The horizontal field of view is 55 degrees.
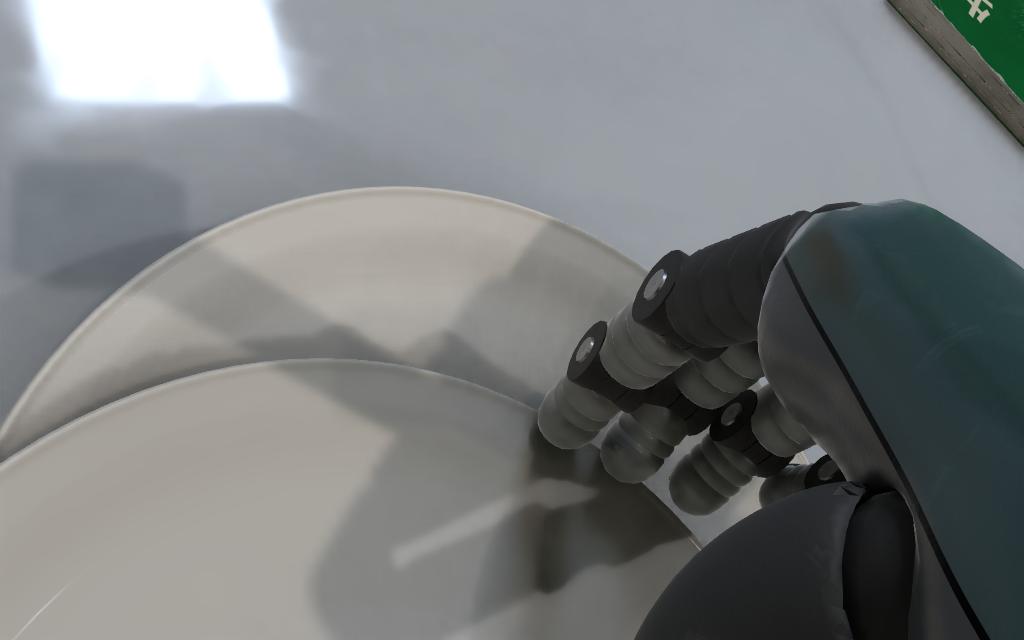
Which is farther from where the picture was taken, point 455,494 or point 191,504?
point 455,494

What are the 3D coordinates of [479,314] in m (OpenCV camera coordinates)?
(-0.008, -0.001, 0.229)

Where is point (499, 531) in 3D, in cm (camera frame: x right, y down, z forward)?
(-0.3, 4.5, 20.8)

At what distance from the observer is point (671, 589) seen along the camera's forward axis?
10.9cm

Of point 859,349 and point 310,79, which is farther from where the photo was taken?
point 310,79

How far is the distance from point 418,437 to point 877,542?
12.3 cm

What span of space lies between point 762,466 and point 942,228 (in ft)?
0.32

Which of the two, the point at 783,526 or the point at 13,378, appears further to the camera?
the point at 13,378

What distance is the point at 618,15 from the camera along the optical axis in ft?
1.09

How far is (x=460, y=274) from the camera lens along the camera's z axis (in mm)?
228

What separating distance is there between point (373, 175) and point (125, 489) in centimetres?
11.7

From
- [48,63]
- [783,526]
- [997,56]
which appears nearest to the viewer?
[783,526]

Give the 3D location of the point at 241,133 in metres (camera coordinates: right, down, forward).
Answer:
(-0.067, -0.046, 0.242)

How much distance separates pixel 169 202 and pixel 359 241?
0.158 feet

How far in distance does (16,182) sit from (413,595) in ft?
0.40

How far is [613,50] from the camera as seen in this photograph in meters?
0.32

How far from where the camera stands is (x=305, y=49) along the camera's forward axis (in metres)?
0.26

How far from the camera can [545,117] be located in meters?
0.30

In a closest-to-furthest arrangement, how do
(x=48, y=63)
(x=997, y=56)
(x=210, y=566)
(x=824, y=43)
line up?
(x=210, y=566)
(x=48, y=63)
(x=824, y=43)
(x=997, y=56)

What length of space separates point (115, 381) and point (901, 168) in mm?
311

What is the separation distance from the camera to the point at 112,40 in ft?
0.77

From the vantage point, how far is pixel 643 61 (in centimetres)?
32.9

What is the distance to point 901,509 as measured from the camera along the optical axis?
94mm
